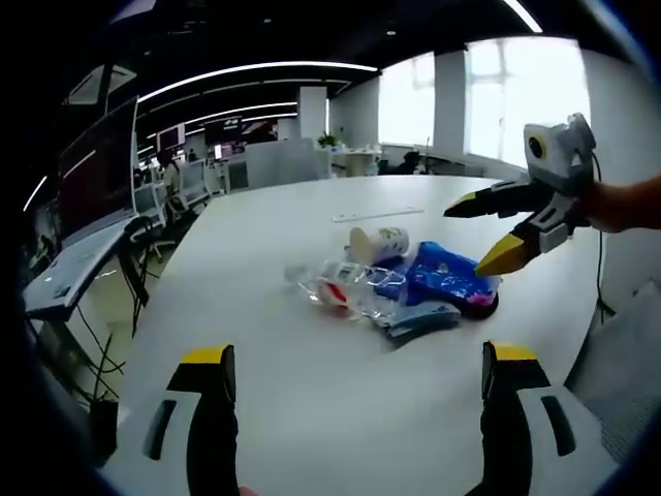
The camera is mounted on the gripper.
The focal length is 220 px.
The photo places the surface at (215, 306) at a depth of 0.3 m.
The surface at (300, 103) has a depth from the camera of 4.5 m.
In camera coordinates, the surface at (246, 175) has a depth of 1.7 m.
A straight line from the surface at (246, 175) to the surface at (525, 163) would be 2.9 m long.
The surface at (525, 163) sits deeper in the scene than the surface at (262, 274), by 1.4 m.
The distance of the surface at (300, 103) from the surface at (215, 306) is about 5.9 m.
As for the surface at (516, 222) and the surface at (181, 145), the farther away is the surface at (181, 145).
